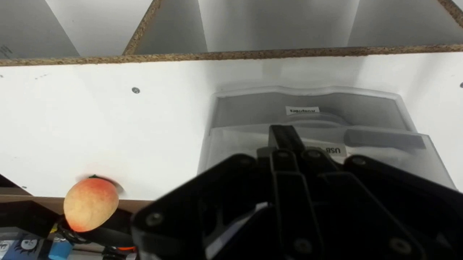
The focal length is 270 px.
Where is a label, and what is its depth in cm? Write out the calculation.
Location: (291, 109)
Edge pixels: (286, 110), (319, 110)
Apparent size = 319 − 286 = 33 px
Physical size ≈ 2.8 cm
Distance from the camera = focal length × physical size / apparent size = 270 × 2.8 / 33 = 22.9 cm
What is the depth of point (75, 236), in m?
0.762
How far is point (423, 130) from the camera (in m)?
0.274
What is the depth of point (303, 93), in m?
0.245
